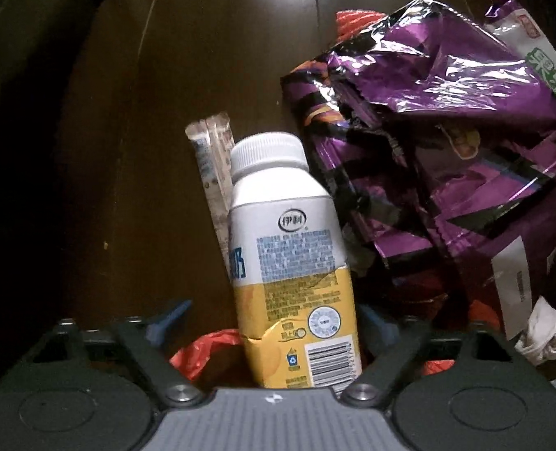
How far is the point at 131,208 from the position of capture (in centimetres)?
18.3

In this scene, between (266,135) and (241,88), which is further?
(241,88)

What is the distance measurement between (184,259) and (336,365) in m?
0.105

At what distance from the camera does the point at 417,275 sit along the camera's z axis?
13.4 cm

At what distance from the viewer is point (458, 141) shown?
12.1 cm

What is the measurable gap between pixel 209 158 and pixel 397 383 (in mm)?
158

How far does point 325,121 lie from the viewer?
0.513 feet

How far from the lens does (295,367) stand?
0.401 feet

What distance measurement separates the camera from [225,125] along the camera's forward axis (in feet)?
0.613

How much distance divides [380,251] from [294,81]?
0.110 meters

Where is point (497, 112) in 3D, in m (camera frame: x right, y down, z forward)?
(0.099, -0.051, 0.108)

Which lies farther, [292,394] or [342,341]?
[342,341]

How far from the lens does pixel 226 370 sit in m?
0.164

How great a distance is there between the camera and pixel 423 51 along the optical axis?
132mm

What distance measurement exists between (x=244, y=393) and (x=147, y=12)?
0.279 metres

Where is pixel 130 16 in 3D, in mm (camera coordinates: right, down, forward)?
(-125, -181, 202)

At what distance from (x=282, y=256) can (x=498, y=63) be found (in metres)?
0.148

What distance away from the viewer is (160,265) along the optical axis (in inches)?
6.99

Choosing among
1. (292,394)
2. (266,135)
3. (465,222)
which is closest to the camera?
(292,394)

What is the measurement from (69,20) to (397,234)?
0.304 meters

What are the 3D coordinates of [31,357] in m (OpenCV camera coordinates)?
(-0.069, 0.037, 0.061)

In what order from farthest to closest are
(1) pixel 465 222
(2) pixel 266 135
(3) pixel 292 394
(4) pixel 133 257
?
1. (4) pixel 133 257
2. (2) pixel 266 135
3. (1) pixel 465 222
4. (3) pixel 292 394

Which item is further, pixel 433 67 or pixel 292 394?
pixel 433 67
